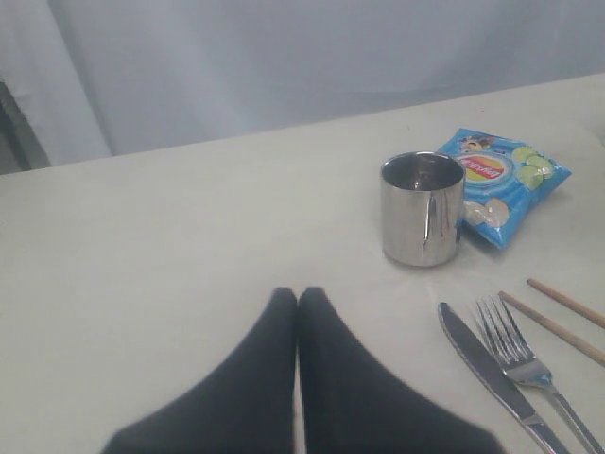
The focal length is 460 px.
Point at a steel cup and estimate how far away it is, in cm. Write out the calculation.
Pixel: (423, 208)
Endpoints: (423, 152), (423, 267)
Size in pixels = 267 - 152 = 115 px
Physical size ~ 9.4 cm
Distance = focal length * physical size / size in pixels = 460 * 9.4 / 115 = 37.6 cm
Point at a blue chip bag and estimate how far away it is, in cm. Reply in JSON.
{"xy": [500, 180], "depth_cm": 40.4}
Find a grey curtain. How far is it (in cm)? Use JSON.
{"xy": [284, 57], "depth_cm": 88.7}
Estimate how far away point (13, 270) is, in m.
0.450
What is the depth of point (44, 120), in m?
0.964
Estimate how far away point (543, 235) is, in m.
0.399
